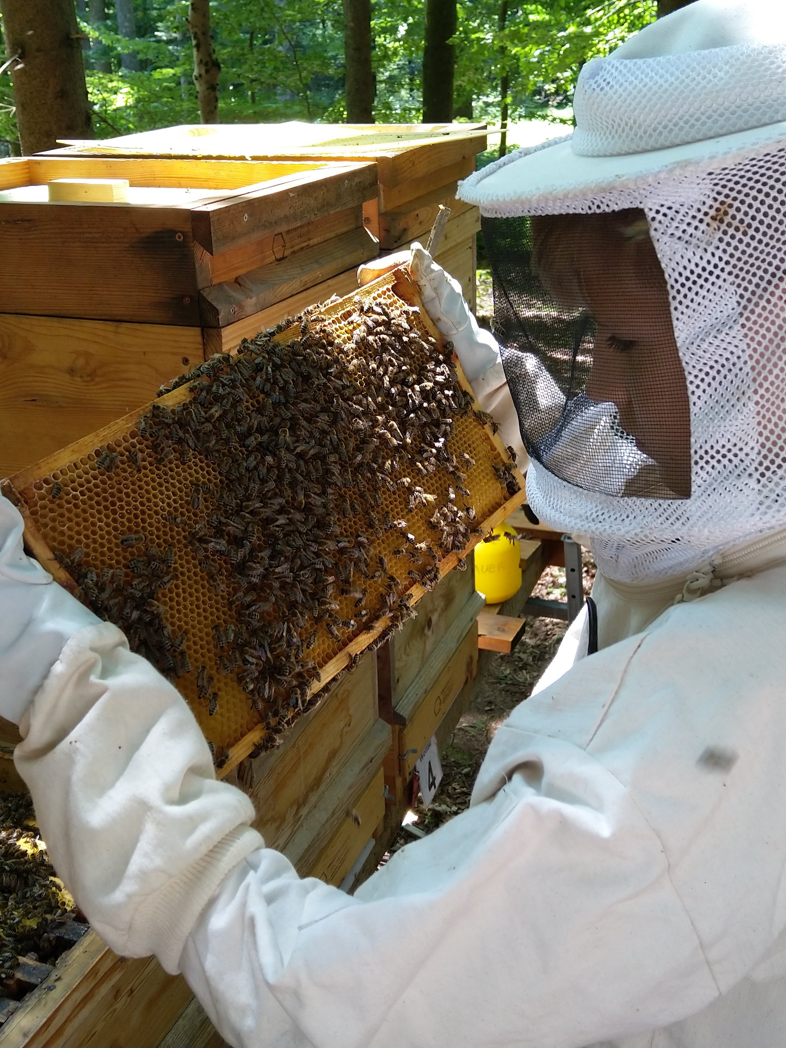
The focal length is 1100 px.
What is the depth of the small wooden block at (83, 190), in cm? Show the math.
Edge pixels: (48, 189), (128, 189)
Real span: about 20.0 cm
Span in the image = 128 - 48 = 80 px
Depth = focal length * real span / span in the image = 1100 * 20.0 / 80 = 275.0 cm
